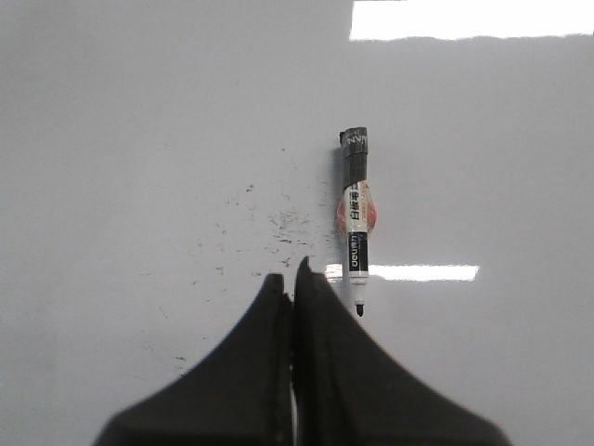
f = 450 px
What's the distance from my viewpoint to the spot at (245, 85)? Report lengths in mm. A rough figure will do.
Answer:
374 millimetres
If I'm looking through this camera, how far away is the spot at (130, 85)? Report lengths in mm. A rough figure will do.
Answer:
376 millimetres
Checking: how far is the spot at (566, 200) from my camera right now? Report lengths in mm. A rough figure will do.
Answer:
348 millimetres
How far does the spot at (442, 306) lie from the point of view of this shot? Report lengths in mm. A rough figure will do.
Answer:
334 millimetres
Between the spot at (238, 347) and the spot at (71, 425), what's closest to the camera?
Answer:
the spot at (238, 347)
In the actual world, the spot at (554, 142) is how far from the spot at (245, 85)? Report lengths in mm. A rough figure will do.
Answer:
248 millimetres
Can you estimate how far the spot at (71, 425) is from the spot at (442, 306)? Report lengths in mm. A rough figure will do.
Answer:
273 millimetres
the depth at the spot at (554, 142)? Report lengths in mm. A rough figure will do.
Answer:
357 millimetres
